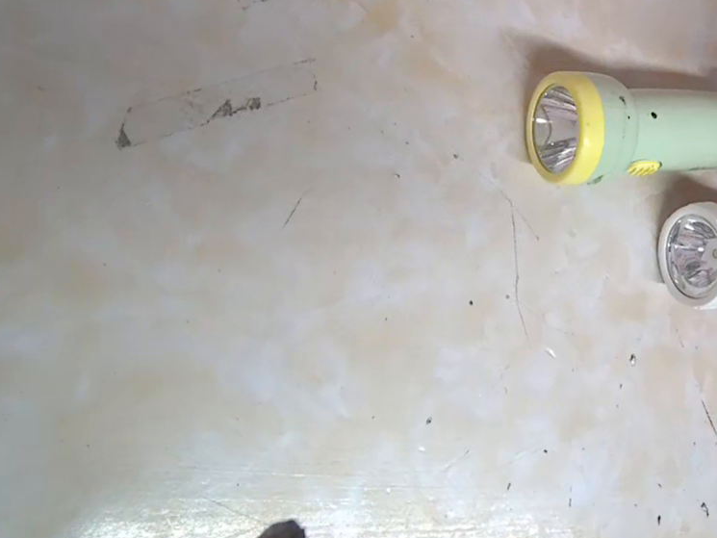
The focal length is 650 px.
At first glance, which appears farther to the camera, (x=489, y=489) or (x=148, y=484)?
(x=489, y=489)

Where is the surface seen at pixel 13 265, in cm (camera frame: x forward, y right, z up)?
(23.8, -10.1, 0.3)

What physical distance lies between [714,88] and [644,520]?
0.693 feet

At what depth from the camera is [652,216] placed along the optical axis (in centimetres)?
29.5

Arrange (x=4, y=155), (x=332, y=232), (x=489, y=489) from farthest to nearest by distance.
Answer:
1. (x=489, y=489)
2. (x=332, y=232)
3. (x=4, y=155)

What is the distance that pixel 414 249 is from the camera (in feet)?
0.880

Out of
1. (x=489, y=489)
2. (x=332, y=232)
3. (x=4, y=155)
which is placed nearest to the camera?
(x=4, y=155)

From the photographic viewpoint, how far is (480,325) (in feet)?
0.908

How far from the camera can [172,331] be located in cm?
25.0

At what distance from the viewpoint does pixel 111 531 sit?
0.820ft

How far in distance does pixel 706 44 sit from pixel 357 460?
256mm

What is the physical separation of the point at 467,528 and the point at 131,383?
14.0cm

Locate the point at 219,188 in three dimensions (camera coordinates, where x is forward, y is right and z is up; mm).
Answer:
(250, -45, 28)

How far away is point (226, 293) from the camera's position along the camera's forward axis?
25.3cm

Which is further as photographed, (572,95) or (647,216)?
(647,216)

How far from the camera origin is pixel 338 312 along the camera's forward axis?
26.3 cm

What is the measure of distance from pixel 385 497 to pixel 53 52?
7.37 inches

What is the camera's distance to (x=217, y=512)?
0.845 ft

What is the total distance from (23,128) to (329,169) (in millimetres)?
94

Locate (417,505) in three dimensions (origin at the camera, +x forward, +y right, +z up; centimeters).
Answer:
(27.5, 2.7, -8.9)

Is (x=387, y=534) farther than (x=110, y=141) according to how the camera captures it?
Yes

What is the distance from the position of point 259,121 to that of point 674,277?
7.68 inches

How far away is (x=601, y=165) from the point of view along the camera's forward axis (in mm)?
243
